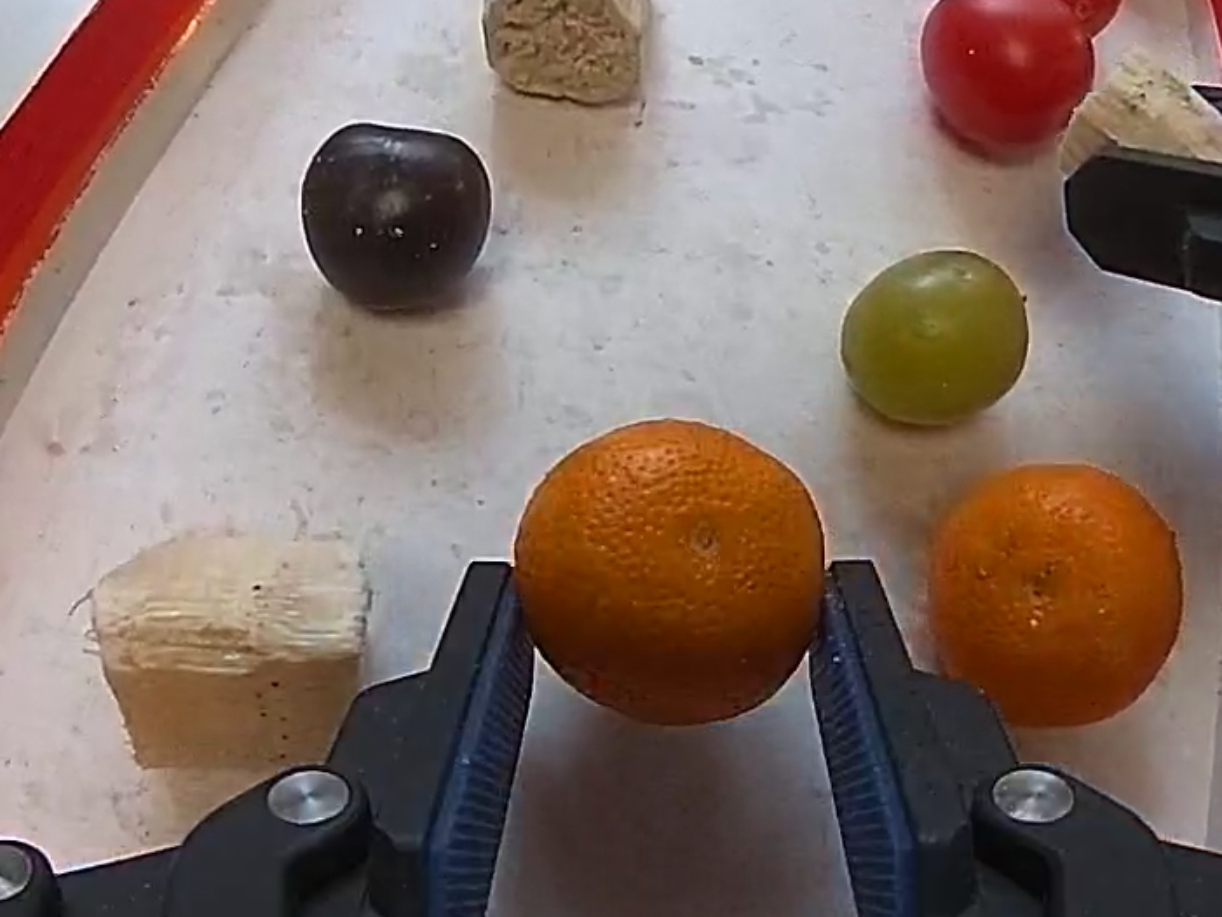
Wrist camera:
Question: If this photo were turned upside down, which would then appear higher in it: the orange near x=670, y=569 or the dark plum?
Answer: The orange.

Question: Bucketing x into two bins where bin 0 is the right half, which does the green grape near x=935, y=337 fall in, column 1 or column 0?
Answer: Column 0.

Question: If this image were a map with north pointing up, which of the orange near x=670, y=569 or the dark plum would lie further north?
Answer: The dark plum.

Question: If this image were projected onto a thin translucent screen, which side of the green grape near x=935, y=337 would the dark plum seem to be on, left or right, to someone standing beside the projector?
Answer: Left.

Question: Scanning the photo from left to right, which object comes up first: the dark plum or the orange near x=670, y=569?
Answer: The dark plum.

